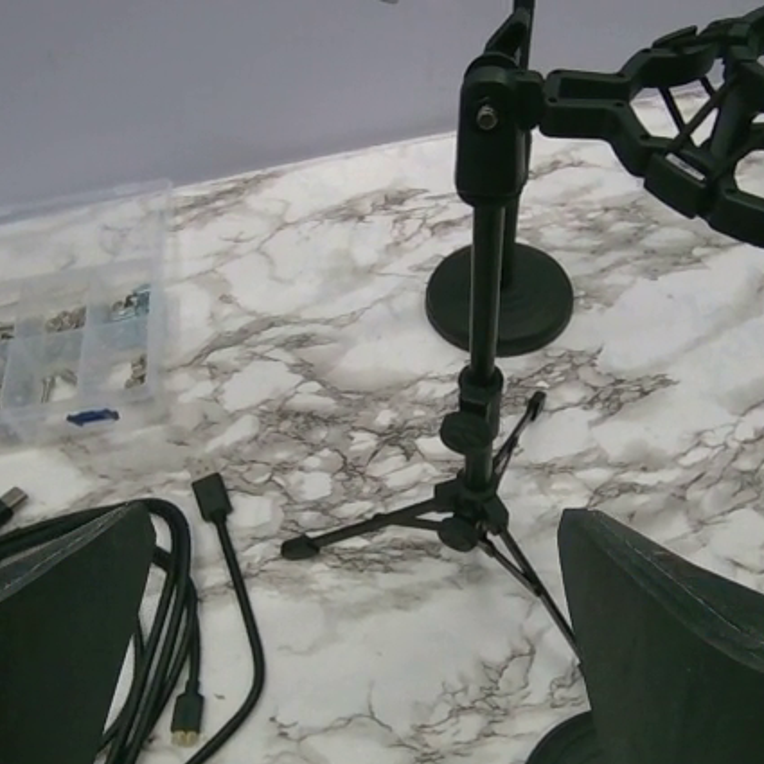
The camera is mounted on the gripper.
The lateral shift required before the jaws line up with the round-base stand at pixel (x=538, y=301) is 4.5 inches to the right.
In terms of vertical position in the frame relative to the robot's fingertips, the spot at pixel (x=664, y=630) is further down.
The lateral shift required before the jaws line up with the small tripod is 1.5 inches to the right.
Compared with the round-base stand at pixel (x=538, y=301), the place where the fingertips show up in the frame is lower.
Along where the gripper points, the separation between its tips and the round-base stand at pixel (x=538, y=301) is 12.9 inches.
